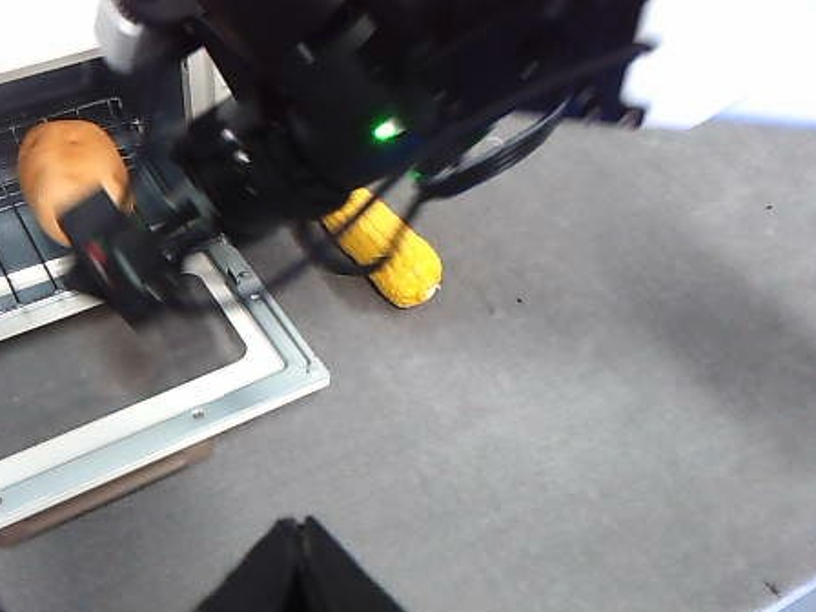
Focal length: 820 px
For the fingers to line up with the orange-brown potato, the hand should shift 5.2 inches left.
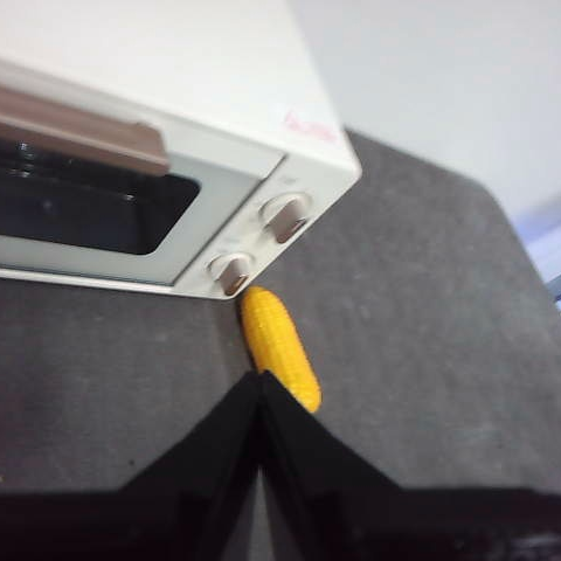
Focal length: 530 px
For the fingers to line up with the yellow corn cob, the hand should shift 0.4 inches right.
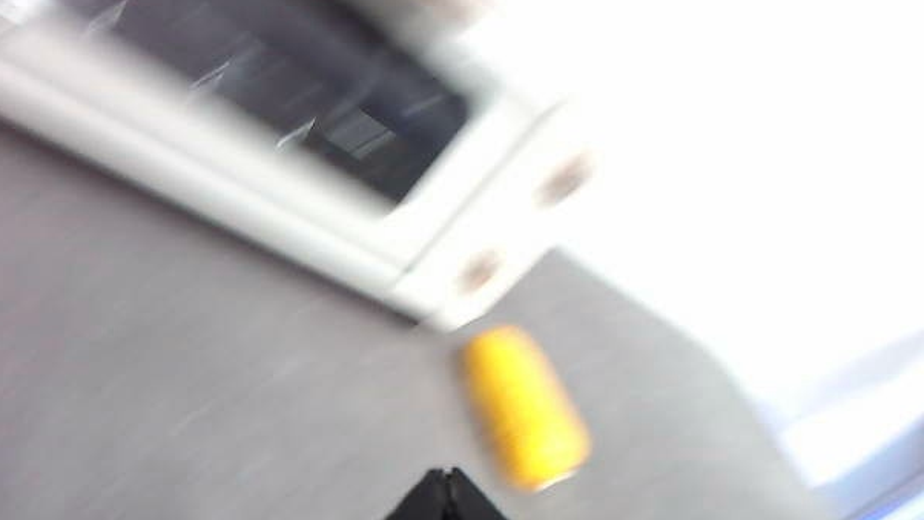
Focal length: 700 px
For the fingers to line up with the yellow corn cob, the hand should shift 2.2 inches right.
